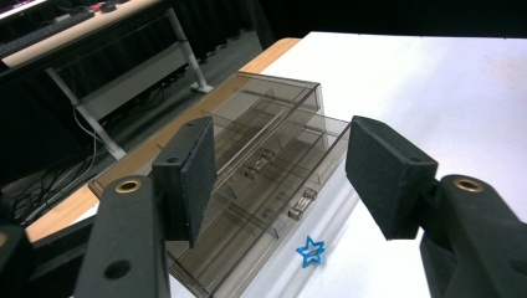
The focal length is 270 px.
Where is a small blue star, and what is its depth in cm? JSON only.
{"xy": [312, 256], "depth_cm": 26.2}
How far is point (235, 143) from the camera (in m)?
0.283
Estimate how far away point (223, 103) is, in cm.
35.7
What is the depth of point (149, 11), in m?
1.088
